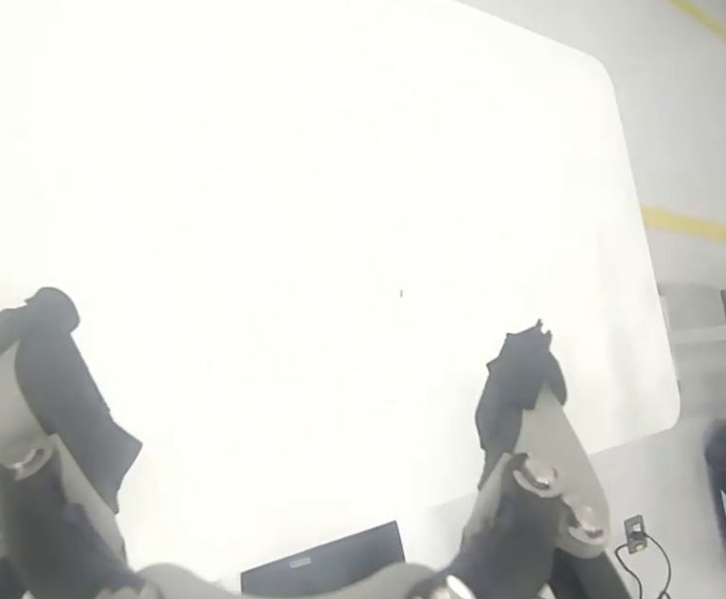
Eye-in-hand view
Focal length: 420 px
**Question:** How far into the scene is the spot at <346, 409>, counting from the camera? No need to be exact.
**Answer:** 0.38 meters

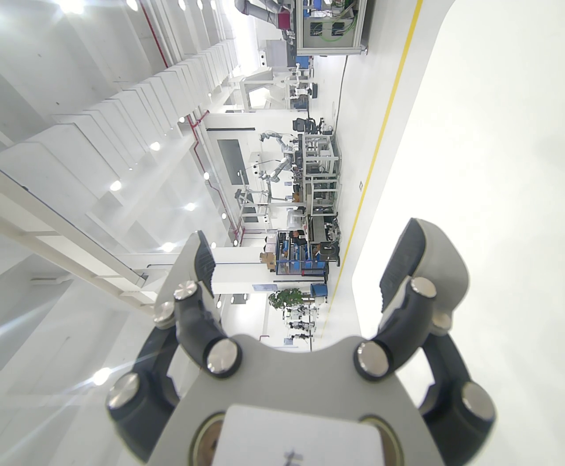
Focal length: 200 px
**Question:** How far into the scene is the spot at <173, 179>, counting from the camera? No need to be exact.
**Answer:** 6.87 meters

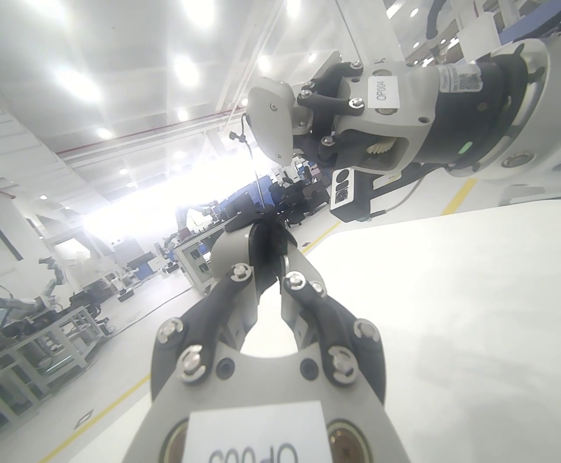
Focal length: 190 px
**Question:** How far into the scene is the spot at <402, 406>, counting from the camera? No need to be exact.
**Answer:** 0.22 meters

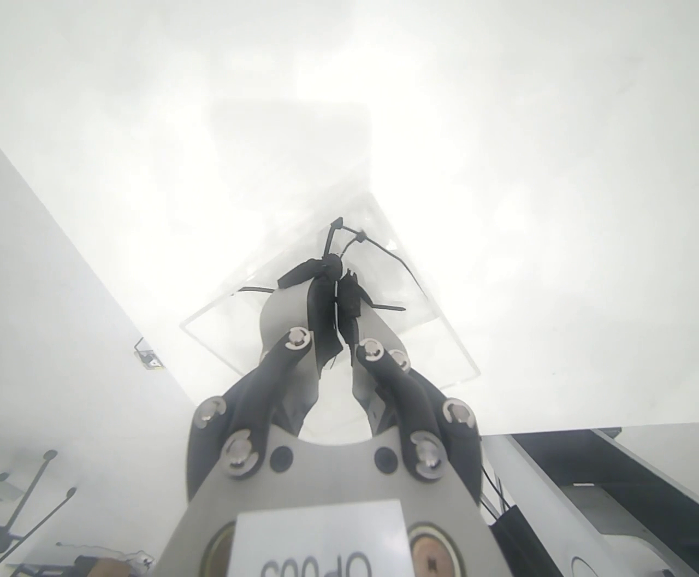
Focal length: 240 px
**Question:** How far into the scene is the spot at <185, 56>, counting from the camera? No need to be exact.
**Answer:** 0.09 meters

